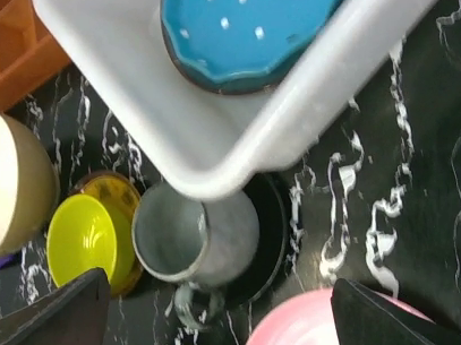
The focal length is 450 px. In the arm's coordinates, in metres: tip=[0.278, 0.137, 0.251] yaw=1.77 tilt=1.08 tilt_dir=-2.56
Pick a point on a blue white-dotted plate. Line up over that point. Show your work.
Blue white-dotted plate: pixel (242, 15)
Spot straight below the gripper: (395, 275)
Error right in the picture ≈ -0.109 m
Error up in the picture ≈ 0.230 m
Picture right, in the arm's axes = (cos(yaw), sin(yaw)) = (cos(1.77), sin(1.77)) = (-0.198, 0.980)
Picture up, in the arm's axes = (-sin(yaw), cos(yaw)) = (-0.980, -0.198)
Move = error right × picture right + error up × picture up = -0.109 × (-0.198, 0.980) + 0.230 × (-0.980, -0.198) = (-0.204, -0.152) m
Target = tip + move = (0.278, 0.137) + (-0.204, -0.152) = (0.074, -0.015) m
Length of the move = √((-0.204)² + (-0.152)²) = 0.254 m
Lined up already (within 0.02 m)? 0.254 ≥ 0.02, so no
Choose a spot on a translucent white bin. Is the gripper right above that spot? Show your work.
Translucent white bin: pixel (207, 140)
Spot straight below the gripper: (395, 275)
Error right in the picture ≈ -0.122 m
Error up in the picture ≈ 0.110 m
Picture right, in the arm's axes = (cos(yaw), sin(yaw)) = (cos(1.77), sin(1.77)) = (-0.198, 0.980)
Picture up, in the arm's axes = (-sin(yaw), cos(yaw)) = (-0.980, -0.198)
Move = error right × picture right + error up × picture up = -0.122 × (-0.198, 0.980) + 0.110 × (-0.980, -0.198) = (-0.084, -0.141) m
Target = tip + move = (0.278, 0.137) + (-0.084, -0.141) = (0.194, -0.004) m
Length of the move = √((-0.084)² + (-0.141)²) = 0.164 m
Lined up (within 0.02 m)? 0.164 ≥ 0.02, so no
